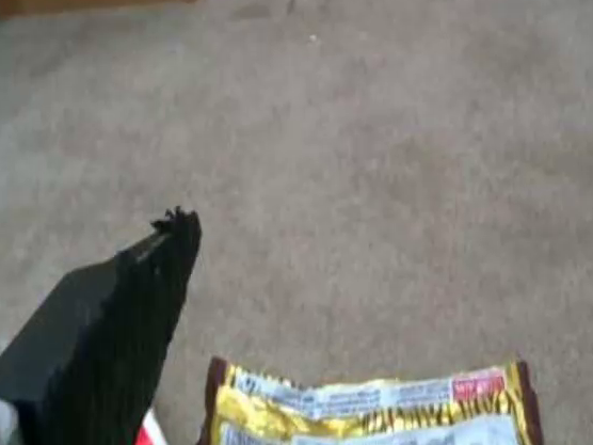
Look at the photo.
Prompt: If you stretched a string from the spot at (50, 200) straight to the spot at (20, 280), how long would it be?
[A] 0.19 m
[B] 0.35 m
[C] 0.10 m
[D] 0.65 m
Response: [C] 0.10 m

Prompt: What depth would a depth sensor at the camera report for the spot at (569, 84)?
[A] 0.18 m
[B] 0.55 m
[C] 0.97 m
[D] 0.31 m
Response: [B] 0.55 m

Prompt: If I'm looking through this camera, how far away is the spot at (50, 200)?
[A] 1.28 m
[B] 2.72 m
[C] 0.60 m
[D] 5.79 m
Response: [C] 0.60 m

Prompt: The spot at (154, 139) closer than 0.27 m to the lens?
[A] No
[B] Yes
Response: [A] No

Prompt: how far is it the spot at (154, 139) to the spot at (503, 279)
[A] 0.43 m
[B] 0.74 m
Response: [A] 0.43 m

